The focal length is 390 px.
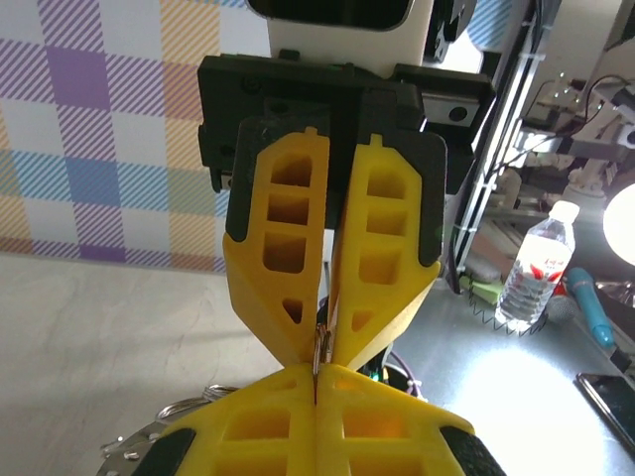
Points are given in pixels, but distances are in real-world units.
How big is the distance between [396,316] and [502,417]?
522mm

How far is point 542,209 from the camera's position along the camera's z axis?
3.928ft

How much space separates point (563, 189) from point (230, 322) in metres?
1.200

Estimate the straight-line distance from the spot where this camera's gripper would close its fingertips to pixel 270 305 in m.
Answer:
0.022

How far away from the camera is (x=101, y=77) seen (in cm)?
62.1

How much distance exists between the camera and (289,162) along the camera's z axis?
0.366ft

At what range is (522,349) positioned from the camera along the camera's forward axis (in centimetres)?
63.6

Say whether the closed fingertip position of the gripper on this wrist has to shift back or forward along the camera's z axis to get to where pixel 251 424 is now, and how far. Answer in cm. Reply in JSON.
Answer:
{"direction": "back", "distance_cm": 2.1}

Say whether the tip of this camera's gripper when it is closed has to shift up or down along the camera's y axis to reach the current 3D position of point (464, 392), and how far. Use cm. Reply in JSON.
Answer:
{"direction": "down", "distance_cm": 17.8}

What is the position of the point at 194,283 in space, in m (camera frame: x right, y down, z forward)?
(-0.203, 0.076, 0.678)

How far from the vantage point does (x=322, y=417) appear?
2.60 inches

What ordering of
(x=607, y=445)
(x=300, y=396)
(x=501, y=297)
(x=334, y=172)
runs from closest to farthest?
(x=300, y=396) → (x=334, y=172) → (x=607, y=445) → (x=501, y=297)

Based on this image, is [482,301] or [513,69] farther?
[482,301]

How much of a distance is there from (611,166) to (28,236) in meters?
1.457

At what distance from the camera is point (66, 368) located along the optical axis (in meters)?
0.488

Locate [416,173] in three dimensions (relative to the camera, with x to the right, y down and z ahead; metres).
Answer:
(0.030, -0.019, 0.110)

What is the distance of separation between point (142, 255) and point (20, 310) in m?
0.242

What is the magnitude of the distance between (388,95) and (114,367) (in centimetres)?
51.6

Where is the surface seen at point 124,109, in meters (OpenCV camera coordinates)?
(-0.312, -0.216, 0.645)

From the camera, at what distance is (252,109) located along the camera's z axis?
0.424ft

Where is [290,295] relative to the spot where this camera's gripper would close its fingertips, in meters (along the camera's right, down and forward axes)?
(-0.006, -0.021, 0.004)

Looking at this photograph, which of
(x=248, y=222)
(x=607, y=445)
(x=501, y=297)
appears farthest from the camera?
(x=501, y=297)

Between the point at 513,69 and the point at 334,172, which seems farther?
the point at 513,69

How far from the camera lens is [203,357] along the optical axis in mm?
535

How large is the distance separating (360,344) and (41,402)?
1.645 feet

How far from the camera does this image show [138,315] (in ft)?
1.924

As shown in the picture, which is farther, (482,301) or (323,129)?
(482,301)
